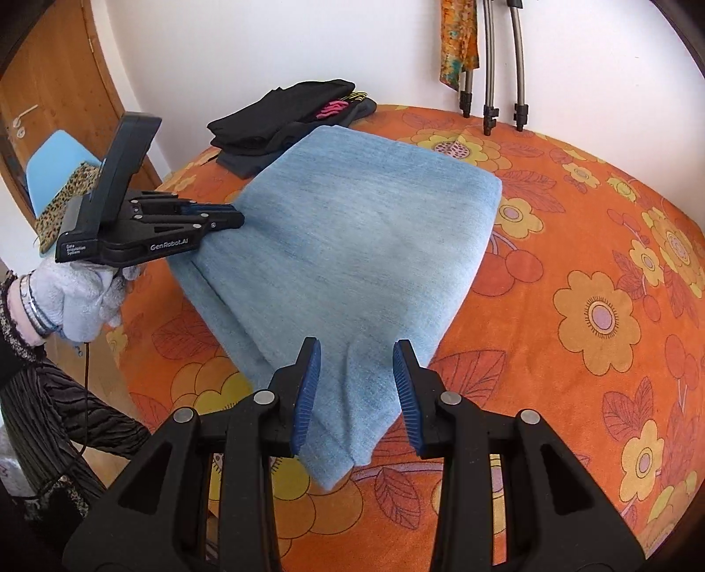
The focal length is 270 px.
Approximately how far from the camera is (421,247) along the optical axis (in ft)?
0.617

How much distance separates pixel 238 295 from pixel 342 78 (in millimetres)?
571

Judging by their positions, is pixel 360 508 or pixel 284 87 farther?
pixel 284 87

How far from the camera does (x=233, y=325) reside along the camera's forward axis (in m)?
0.171

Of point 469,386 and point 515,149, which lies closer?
point 469,386

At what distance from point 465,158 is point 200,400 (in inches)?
15.91

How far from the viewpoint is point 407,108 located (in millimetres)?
478

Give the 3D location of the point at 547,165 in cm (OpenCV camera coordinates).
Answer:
(28.4, -16.7, 29.8)

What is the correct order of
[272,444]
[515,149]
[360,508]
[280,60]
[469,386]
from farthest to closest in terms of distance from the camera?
1. [280,60]
2. [515,149]
3. [469,386]
4. [360,508]
5. [272,444]

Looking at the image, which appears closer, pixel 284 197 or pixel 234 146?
pixel 284 197

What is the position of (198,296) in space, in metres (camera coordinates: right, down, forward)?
(-0.122, 0.013, 0.188)

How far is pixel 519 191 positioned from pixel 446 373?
238 mm

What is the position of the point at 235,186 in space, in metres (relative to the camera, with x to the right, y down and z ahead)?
(-0.181, -0.141, 0.369)

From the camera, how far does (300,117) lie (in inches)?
14.50

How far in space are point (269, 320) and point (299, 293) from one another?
27 millimetres

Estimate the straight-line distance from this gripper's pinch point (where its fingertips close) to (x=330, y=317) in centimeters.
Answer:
3.9

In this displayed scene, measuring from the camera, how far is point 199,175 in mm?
456

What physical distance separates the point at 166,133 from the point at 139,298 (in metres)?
1.427

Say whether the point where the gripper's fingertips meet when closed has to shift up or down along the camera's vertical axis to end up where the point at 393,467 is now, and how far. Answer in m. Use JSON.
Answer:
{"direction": "down", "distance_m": 0.075}

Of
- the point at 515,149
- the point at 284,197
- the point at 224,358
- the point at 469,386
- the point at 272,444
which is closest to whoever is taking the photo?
the point at 272,444

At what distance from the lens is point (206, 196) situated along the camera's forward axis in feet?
1.236

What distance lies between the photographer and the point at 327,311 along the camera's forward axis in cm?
16.7

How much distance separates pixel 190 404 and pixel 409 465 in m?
0.165

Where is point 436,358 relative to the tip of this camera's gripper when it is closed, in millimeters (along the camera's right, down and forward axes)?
(54, 17, 43)

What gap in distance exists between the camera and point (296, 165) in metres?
0.274

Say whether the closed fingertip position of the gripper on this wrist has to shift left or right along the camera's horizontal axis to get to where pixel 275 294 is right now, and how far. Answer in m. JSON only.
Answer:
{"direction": "left", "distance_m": 0.055}

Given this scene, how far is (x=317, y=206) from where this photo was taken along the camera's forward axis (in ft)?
0.767
